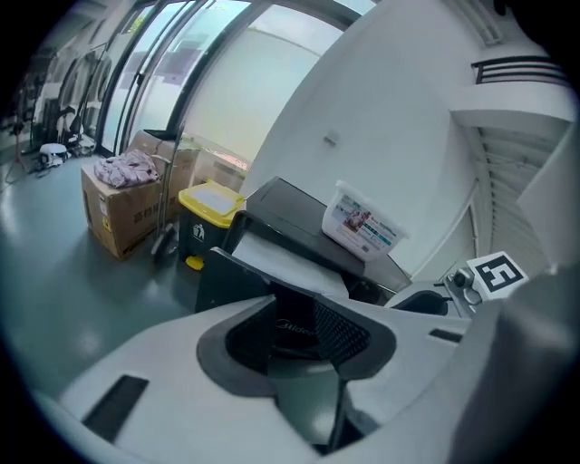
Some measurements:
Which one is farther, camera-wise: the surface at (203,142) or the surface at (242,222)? My answer is the surface at (203,142).
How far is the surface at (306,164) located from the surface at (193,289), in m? Best guess: 1.142 m.
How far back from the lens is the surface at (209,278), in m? Approximately 0.103 m.
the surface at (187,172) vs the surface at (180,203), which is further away The surface at (187,172) sits farther back.
